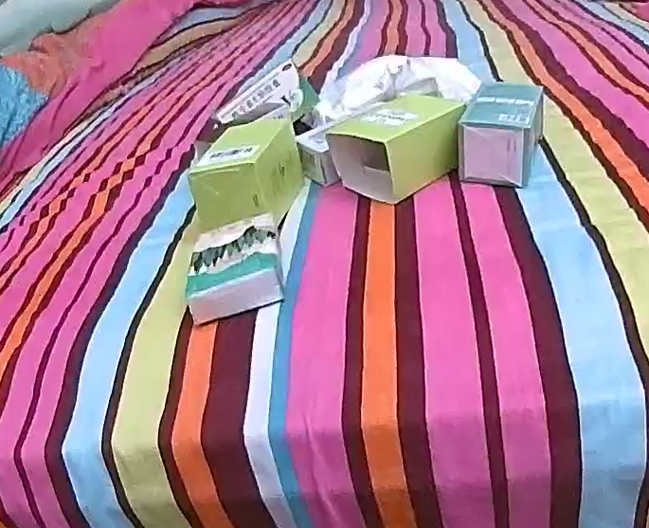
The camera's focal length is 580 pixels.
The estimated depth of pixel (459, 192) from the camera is 378mm.
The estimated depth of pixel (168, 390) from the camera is 295mm.
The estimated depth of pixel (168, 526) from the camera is 281mm.
